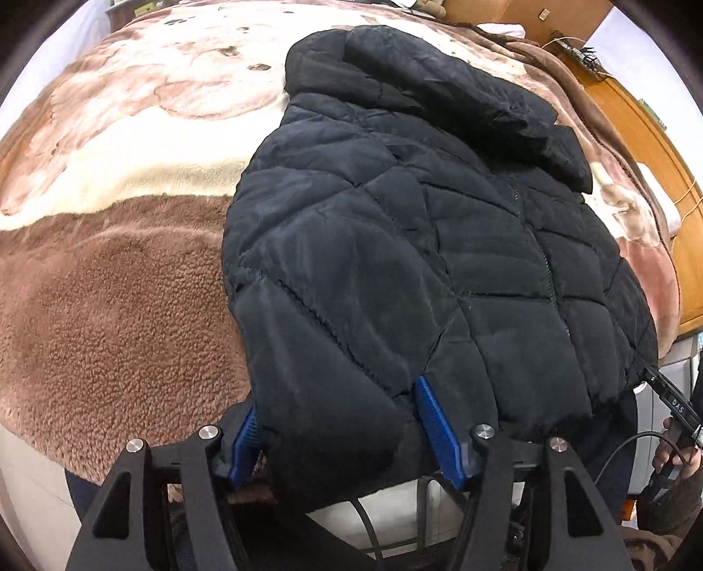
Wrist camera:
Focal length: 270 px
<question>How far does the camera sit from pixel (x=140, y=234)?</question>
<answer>Around 144mm.</answer>
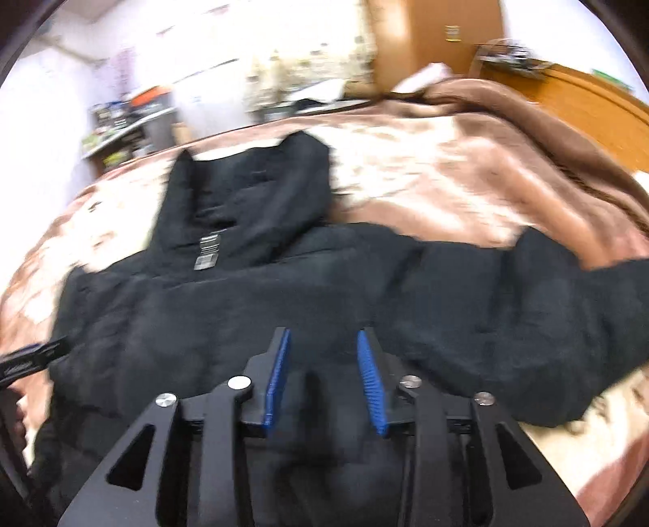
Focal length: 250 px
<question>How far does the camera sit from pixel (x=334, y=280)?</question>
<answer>Around 227mm.</answer>
